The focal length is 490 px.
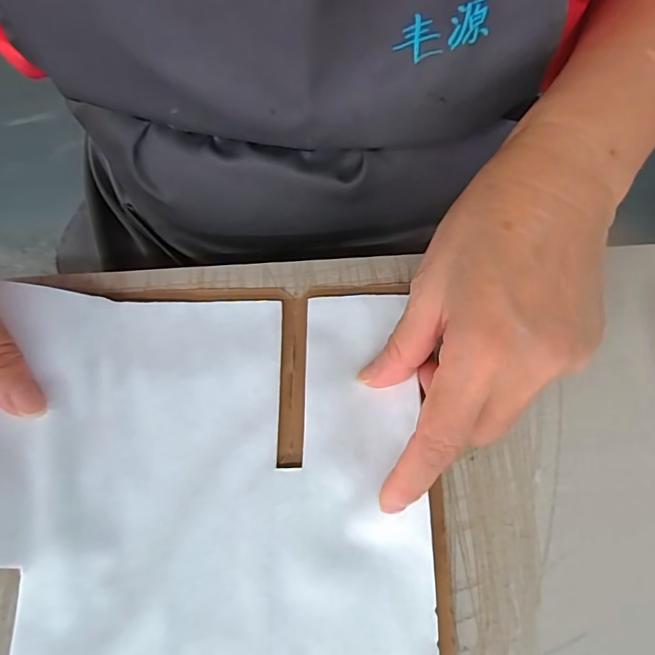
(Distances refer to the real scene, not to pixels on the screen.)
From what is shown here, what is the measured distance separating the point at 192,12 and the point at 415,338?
0.154 meters

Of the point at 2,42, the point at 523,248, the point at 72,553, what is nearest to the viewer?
the point at 523,248

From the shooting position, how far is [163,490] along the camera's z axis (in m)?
0.237

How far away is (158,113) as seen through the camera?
0.256 metres

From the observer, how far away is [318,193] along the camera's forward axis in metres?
0.292

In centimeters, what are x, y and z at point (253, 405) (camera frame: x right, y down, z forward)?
(-3.7, 4.1, 25.4)

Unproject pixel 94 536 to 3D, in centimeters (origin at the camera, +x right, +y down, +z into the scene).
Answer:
(-10.7, 9.8, 22.8)

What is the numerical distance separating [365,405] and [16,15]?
0.226 metres

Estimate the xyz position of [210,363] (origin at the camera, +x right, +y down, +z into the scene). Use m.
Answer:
(-0.061, 0.020, 0.262)

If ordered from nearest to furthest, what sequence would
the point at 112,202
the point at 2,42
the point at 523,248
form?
the point at 523,248 → the point at 2,42 → the point at 112,202

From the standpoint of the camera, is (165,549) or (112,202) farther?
(112,202)

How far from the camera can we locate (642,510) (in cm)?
22.2

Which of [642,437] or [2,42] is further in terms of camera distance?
[2,42]

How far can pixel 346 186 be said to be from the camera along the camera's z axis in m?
0.288

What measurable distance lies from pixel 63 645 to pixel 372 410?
171 millimetres

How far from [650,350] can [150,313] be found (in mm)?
272

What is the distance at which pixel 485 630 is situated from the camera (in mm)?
208

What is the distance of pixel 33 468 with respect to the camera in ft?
0.766

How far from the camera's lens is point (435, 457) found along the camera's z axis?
0.624 feet

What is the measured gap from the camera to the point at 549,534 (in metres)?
0.221

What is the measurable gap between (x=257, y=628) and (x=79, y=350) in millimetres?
162

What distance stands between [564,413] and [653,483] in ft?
0.170

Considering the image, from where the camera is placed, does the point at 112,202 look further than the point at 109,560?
Yes
